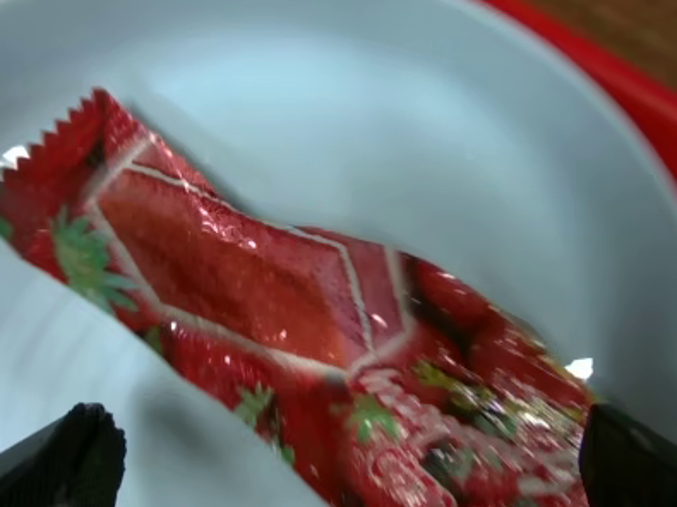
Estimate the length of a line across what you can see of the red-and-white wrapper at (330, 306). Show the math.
Physical span ≈ 4.1 cm
Edge pixels: (240, 417), (380, 246)
Span in pixels = √((380 − 240)² + (417 − 246)²) = 221 px
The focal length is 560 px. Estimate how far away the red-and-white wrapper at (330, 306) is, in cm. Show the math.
Depth = focal length × physical span / span in pixels = 560 × 4.1 / 221 = 10.4 cm
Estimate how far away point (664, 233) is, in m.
0.105
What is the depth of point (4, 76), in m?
0.087
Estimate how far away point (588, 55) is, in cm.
10.3
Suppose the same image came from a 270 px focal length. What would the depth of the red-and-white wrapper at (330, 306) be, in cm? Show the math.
Depth = focal length × physical span / span in pixels = 270 × 4.1 / 221 = 5.0 cm
